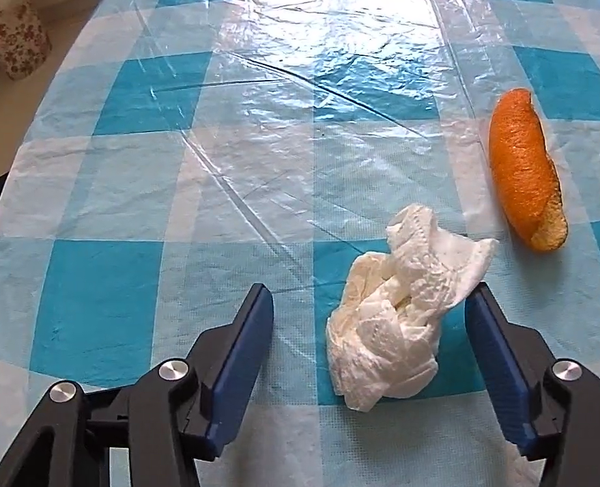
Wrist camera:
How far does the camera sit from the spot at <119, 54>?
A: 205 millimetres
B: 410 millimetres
A
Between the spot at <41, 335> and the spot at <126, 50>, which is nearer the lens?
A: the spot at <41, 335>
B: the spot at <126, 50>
A
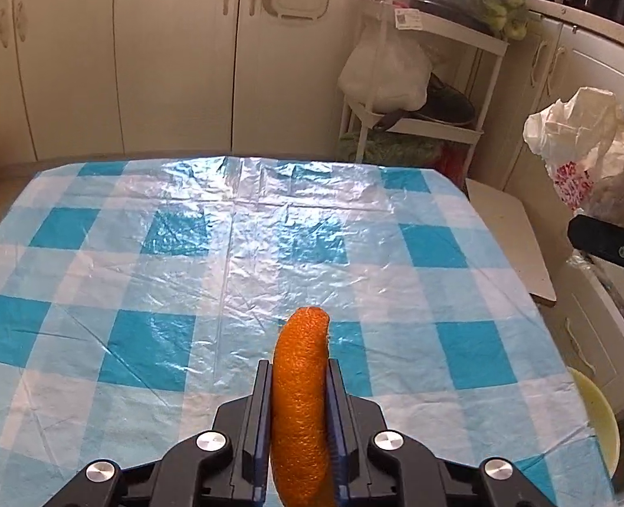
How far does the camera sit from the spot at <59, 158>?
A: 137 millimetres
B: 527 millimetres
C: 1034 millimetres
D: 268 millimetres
C
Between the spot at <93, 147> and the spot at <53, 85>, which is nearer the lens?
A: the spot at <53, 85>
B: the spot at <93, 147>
A
